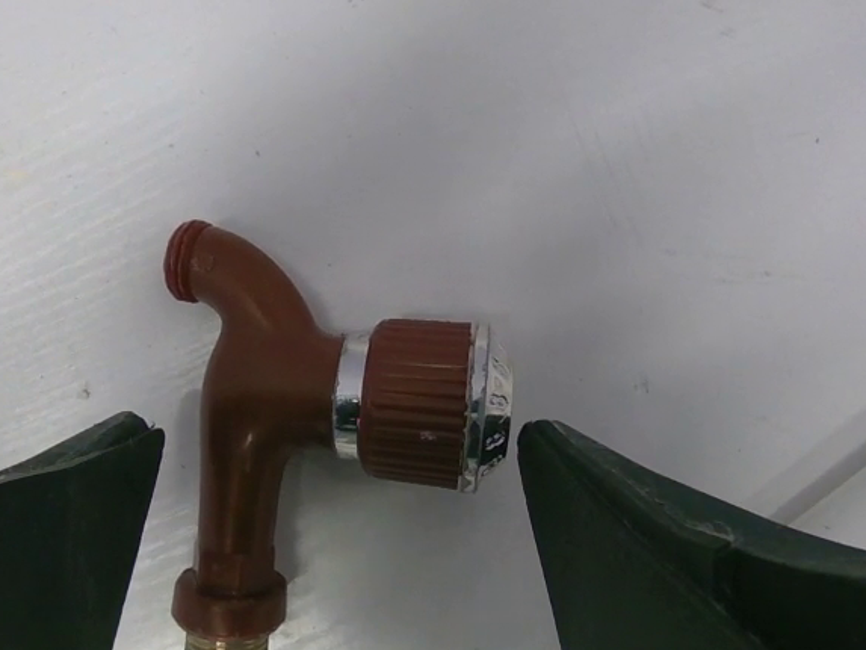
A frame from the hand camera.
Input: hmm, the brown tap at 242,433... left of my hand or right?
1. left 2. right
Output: 1
